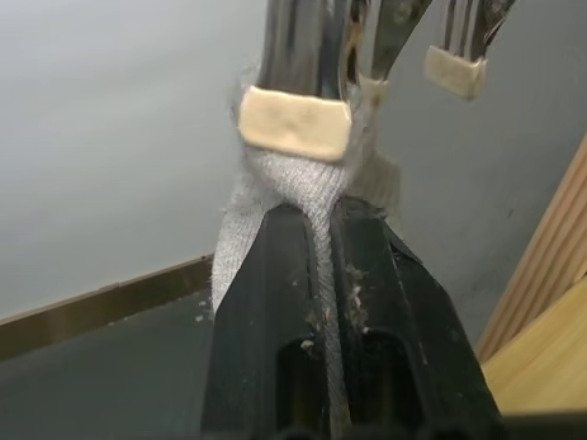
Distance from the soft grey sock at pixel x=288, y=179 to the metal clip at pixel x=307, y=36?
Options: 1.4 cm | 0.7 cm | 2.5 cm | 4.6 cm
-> 2.5 cm
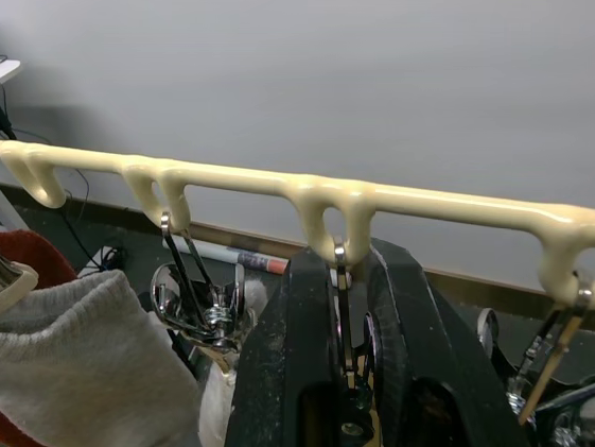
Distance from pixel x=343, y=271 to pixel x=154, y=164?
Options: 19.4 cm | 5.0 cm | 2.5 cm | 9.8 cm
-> 5.0 cm
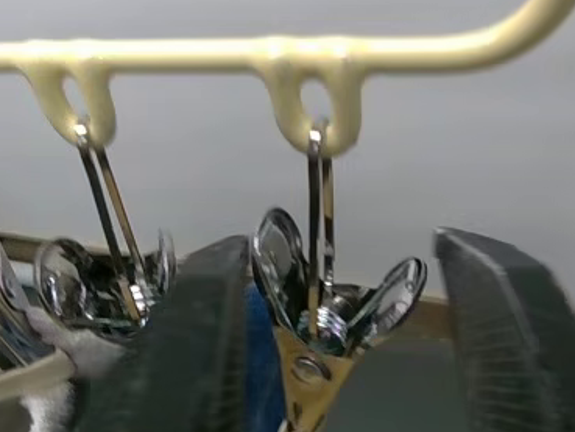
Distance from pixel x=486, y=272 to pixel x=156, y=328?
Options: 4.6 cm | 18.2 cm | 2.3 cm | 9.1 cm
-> 4.6 cm
